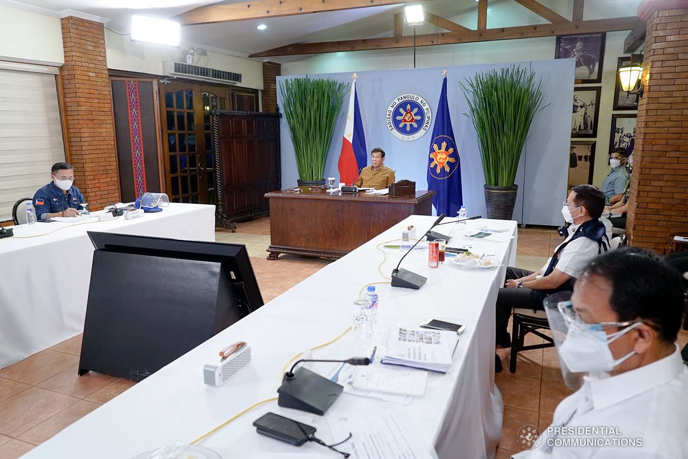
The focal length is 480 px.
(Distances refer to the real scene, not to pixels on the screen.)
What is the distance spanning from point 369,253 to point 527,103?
4.44 m

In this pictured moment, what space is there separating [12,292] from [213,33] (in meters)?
5.49

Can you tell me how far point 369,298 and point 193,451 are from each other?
40.7 inches

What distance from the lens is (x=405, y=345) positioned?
65.2 inches

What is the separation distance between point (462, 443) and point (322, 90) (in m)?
6.38

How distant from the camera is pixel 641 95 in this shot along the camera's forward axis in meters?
4.89

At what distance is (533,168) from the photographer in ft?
23.2

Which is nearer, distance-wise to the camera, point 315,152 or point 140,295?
point 140,295

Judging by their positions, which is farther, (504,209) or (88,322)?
(504,209)

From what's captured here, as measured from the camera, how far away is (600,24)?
7.54 meters

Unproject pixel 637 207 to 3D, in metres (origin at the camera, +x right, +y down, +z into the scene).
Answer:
(2.89, -0.21, 4.69)

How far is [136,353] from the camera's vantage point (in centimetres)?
263

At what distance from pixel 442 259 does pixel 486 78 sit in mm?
4886

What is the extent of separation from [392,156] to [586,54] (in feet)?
12.6

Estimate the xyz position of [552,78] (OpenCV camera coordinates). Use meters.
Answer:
(2.94, -2.14, 6.72)

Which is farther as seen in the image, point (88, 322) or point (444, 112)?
point (444, 112)

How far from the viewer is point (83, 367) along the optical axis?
2.84 metres

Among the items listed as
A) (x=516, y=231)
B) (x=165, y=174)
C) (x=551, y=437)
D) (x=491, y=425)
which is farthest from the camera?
(x=165, y=174)

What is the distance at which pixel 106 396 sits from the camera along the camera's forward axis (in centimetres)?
267

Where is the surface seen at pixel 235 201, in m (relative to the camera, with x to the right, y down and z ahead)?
(-1.74, -0.45, 7.62)

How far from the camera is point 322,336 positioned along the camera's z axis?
1.80m

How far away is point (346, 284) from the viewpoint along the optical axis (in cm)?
243

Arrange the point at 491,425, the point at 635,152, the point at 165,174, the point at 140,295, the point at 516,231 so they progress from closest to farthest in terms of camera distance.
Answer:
the point at 491,425 < the point at 140,295 < the point at 516,231 < the point at 635,152 < the point at 165,174
